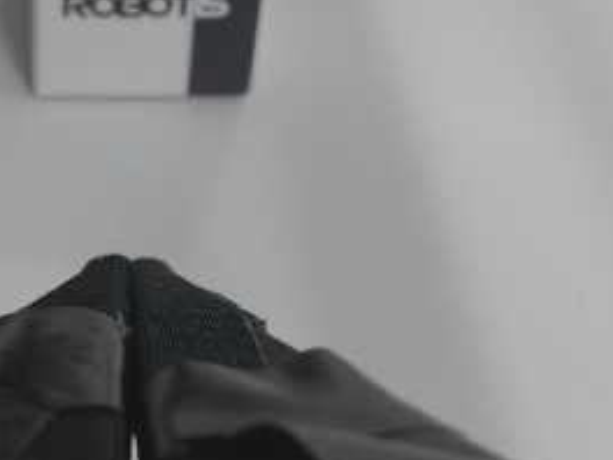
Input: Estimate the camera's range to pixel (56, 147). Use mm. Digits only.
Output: 316
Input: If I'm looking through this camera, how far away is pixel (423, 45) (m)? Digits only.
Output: 0.357
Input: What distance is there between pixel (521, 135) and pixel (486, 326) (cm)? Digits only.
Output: 6.1
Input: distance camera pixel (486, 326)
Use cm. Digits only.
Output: 29.1
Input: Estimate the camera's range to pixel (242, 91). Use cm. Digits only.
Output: 33.5
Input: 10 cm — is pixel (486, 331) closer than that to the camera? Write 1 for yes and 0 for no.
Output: 0
